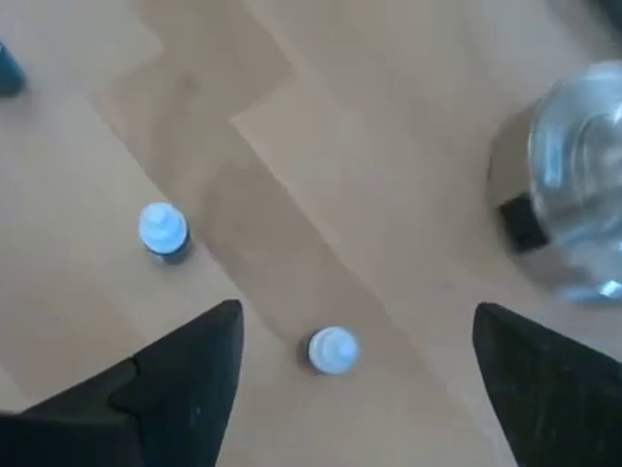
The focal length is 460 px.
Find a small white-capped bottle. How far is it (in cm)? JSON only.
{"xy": [332, 349], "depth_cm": 17.9}
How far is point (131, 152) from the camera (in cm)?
21.4
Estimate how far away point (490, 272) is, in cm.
23.9
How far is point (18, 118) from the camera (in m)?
0.206
